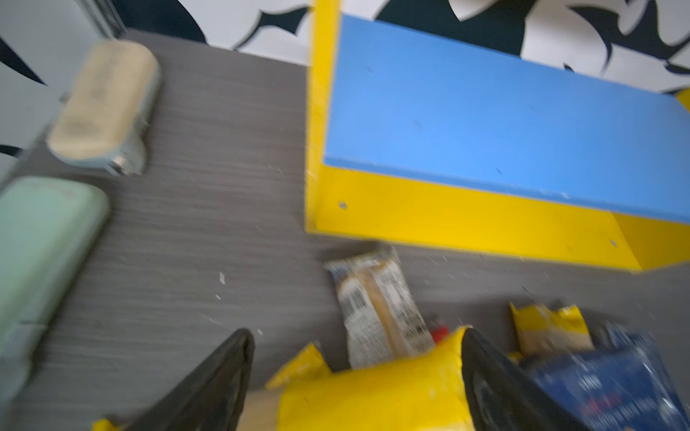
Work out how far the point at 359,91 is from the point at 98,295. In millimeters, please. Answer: About 307 mm.
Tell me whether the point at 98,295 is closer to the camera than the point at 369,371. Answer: No.
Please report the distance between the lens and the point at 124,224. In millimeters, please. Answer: 263 mm or so.
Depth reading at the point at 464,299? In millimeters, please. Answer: Estimated at 300 mm.
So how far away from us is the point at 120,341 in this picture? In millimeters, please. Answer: Close to 219 mm.
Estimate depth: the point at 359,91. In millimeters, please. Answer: 218 mm from the camera.
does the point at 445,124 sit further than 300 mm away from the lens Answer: No.
